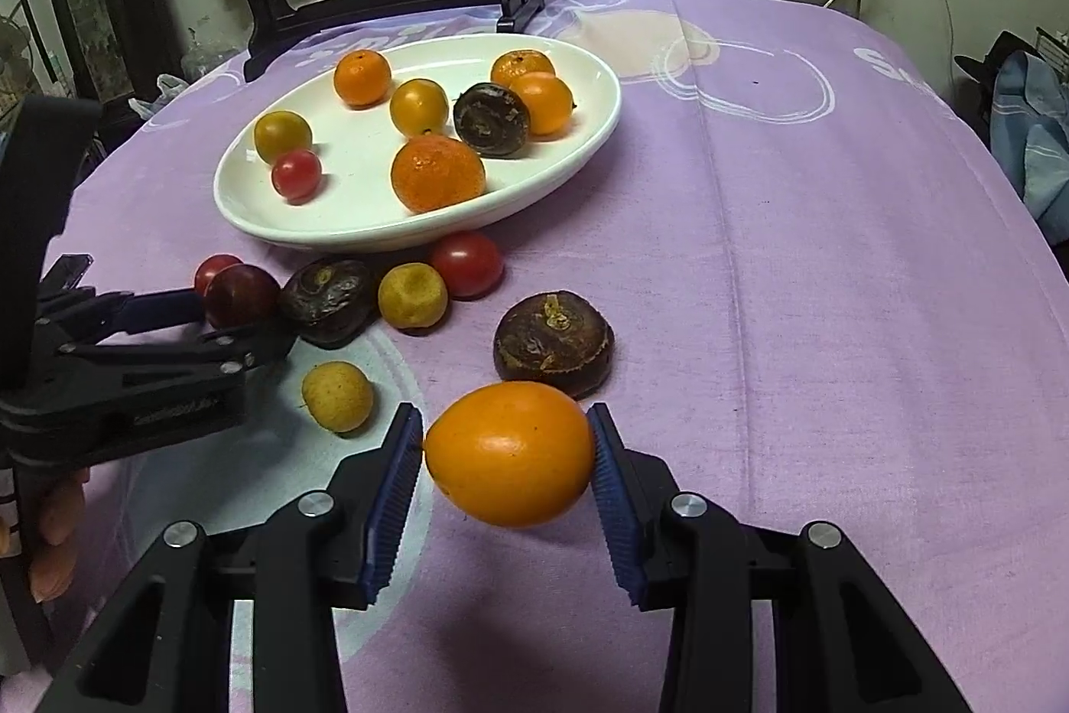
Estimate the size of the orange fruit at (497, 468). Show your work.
Real size ~ 3.7 cm
Edges: (458, 508), (569, 397)
Size in the image = sqrt((569 - 458)**2 + (508 - 397)**2) = 157 px
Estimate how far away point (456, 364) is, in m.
0.179
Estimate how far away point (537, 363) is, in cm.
15.2
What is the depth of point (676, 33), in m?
0.354
